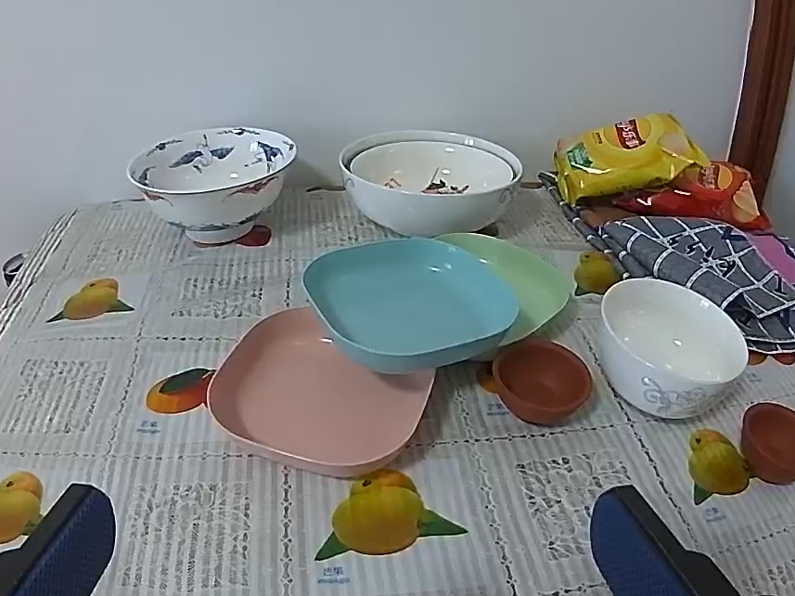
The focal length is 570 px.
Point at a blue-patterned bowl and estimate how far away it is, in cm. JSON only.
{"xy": [175, 174], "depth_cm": 61.4}
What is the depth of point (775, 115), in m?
0.628
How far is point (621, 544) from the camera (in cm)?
9.7
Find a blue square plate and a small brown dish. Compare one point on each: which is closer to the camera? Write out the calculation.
Blue square plate: at (402, 304), depth ≈ 42.7 cm
Small brown dish: at (778, 442), depth ≈ 33.4 cm
Depths: 33.4 < 42.7
Closer to the camera: small brown dish
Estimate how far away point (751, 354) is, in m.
0.425
